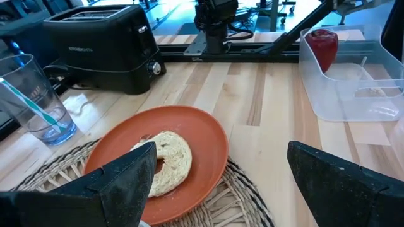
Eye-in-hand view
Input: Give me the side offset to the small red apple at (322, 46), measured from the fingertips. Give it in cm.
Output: right 21
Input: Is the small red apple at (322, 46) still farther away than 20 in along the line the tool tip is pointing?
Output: No
